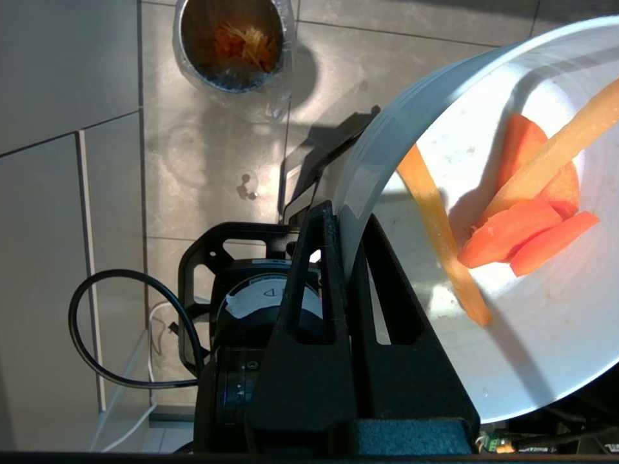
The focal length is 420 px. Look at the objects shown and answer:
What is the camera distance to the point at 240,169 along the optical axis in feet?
3.55

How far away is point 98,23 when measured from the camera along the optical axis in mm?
689

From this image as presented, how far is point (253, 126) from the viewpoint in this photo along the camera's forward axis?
40.95 inches

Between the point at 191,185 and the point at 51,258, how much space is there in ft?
1.75

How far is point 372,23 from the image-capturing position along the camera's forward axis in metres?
0.96

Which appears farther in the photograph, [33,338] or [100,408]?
[100,408]

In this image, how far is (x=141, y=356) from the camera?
3.559 feet

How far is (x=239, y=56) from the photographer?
0.86m

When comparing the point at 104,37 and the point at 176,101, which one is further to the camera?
the point at 176,101

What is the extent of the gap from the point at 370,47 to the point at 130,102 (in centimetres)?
55.2

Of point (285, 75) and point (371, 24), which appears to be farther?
point (371, 24)

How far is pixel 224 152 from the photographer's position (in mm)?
1059

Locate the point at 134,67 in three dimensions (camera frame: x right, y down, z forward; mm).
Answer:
(-372, -347, 883)

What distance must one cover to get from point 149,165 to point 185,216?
16.0 cm

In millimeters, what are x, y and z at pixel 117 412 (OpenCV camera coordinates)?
(-426, 400, 912)

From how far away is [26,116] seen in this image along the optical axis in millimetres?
496

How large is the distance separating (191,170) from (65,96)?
48.7 cm
